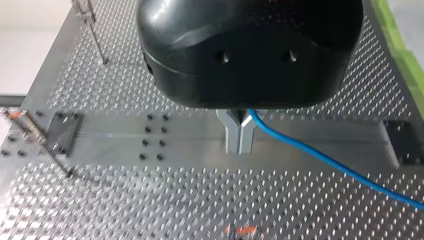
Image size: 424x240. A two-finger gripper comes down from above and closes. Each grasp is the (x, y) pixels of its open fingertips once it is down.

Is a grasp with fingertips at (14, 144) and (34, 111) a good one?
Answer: Yes

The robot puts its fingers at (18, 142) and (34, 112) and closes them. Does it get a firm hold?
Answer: Yes

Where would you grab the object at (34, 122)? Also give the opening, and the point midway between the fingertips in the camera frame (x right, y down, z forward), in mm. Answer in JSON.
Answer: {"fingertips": [[2, 142], [52, 111]], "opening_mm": 69, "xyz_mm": [-247, -4, 402]}

